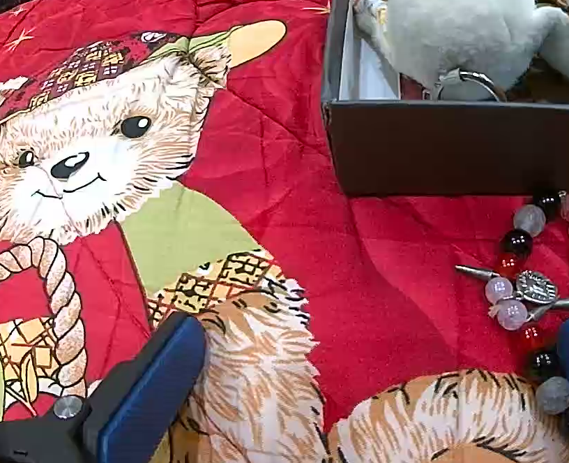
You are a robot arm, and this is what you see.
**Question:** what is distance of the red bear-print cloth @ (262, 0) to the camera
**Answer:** Approximately 21.3 cm.

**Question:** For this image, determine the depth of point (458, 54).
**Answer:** Maybe 10.6 cm.

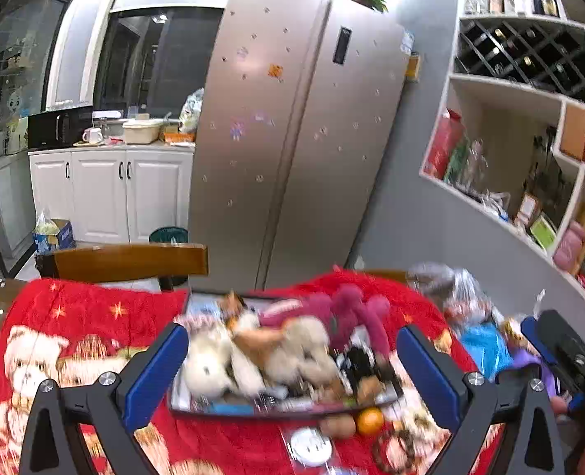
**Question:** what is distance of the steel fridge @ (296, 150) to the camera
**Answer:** Approximately 109.2 cm.

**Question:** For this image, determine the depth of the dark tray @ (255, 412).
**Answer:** Maybe 23.6 cm.

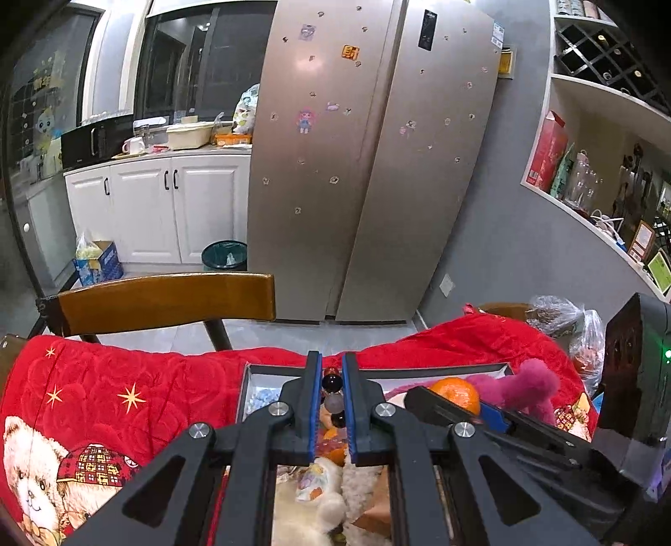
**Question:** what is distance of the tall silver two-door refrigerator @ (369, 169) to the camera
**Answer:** Approximately 86.9 cm.

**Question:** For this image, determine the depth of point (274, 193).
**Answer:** Maybe 88.3 cm.

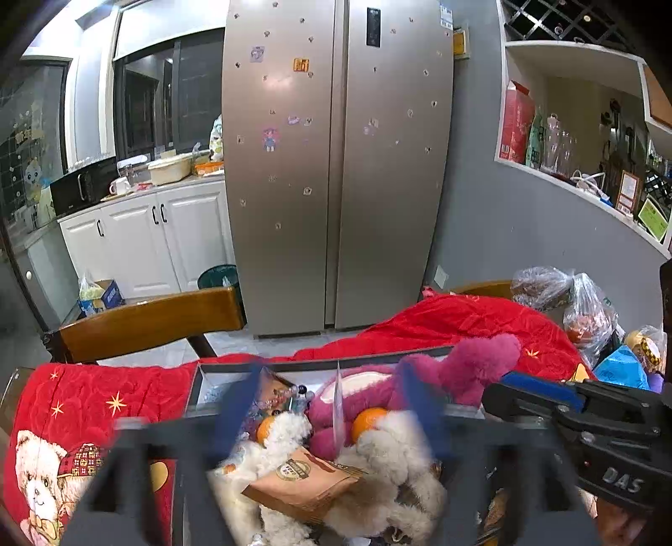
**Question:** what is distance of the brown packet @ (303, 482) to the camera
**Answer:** Approximately 10.6 cm.

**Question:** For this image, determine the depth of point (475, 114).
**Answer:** Maybe 73.3 cm.

